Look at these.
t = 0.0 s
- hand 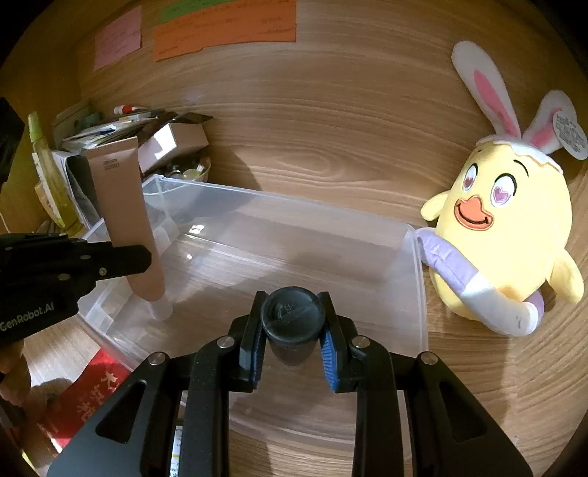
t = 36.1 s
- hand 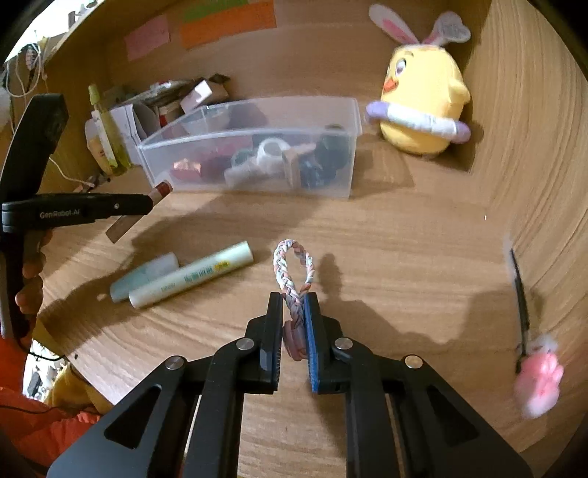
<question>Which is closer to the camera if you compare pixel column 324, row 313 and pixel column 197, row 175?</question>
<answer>Pixel column 324, row 313.</answer>
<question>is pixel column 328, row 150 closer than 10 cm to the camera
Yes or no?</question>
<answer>No.</answer>
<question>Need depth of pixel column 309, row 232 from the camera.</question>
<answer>19.5 cm.</answer>
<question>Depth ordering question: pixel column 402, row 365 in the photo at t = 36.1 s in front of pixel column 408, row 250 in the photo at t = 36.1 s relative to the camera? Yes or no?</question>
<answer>Yes.</answer>
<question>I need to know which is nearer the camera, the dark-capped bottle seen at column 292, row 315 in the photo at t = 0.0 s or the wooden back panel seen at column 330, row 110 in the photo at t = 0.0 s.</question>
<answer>The dark-capped bottle.</answer>
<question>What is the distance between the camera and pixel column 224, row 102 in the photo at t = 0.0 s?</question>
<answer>23.8 cm.</answer>
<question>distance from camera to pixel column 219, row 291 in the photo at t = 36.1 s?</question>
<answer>16.1 cm.</answer>
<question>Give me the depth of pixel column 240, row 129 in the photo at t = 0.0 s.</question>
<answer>26.0 cm.</answer>
